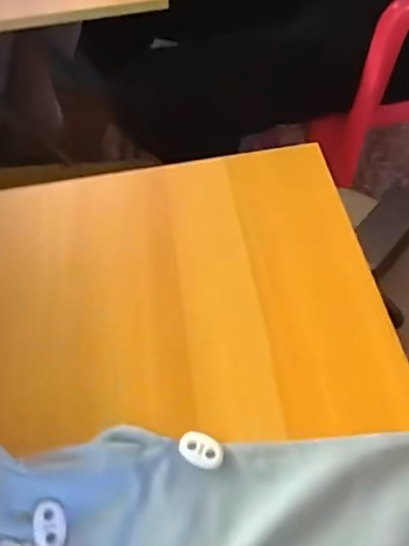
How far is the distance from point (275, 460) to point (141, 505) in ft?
0.229

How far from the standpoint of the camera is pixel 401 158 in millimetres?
1157

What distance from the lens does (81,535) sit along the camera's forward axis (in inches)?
9.44

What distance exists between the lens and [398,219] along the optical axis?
0.599 meters

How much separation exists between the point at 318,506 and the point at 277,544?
0.086 feet

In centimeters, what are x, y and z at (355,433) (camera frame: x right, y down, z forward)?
(7.6, 8.1, 26.5)

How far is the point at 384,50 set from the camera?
65.6cm

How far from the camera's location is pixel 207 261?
34.4 cm

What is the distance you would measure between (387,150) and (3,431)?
107.5cm

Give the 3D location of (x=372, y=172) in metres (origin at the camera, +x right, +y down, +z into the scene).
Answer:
(0.364, -0.220, 1.144)

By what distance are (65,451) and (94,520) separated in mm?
36

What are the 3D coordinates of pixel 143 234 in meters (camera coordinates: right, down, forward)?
(-0.044, -0.028, 0.358)

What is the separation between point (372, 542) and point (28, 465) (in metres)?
0.165

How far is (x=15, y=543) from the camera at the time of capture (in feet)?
0.781

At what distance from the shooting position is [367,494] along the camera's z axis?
250 mm

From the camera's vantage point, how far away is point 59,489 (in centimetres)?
24.6

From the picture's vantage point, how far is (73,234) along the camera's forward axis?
36.1cm
